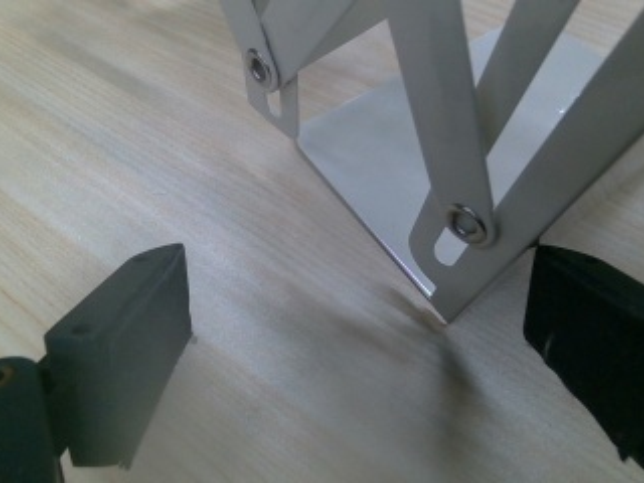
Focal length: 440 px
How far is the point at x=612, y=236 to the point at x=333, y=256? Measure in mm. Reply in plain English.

It's about 93 mm.

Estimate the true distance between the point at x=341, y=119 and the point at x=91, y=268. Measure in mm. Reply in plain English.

I get 99 mm.

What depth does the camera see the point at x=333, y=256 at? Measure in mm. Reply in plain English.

It's about 138 mm away.

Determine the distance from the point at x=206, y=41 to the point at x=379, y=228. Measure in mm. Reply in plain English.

About 112 mm, straight-line.

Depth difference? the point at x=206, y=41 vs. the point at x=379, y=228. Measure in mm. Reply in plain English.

Approximately 41 mm.

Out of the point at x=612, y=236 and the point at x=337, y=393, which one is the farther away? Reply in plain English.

the point at x=612, y=236

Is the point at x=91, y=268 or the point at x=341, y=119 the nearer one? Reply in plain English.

Closer: the point at x=91, y=268

